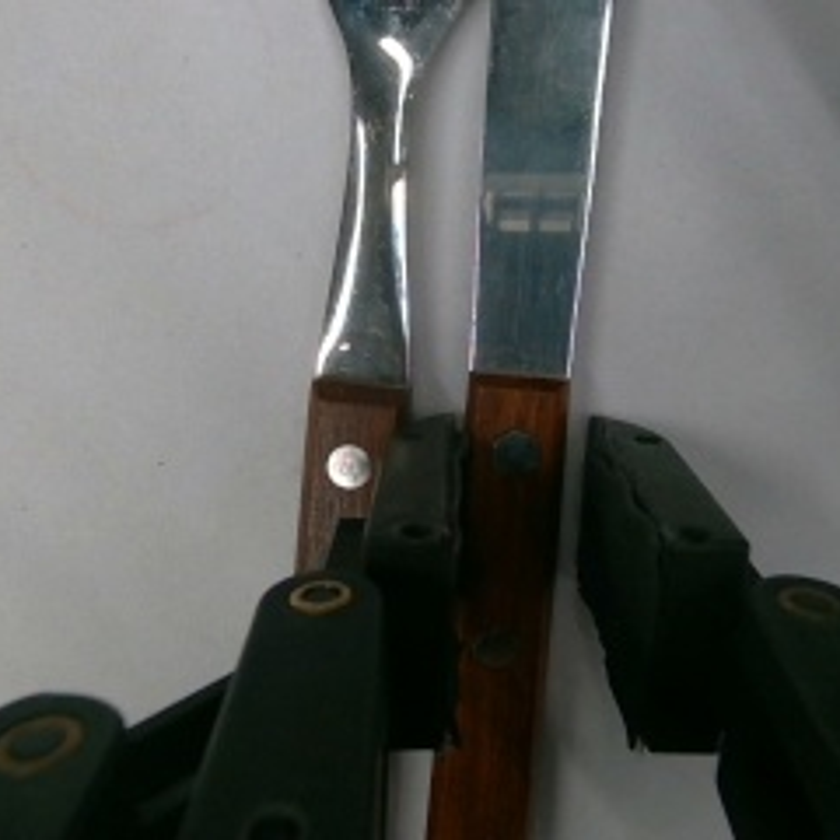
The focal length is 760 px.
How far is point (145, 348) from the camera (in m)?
0.105
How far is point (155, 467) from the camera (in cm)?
10.8
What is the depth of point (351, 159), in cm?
9.9
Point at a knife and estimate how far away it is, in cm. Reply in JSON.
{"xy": [533, 190], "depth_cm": 8.3}
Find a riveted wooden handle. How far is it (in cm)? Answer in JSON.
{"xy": [519, 407], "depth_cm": 8.5}
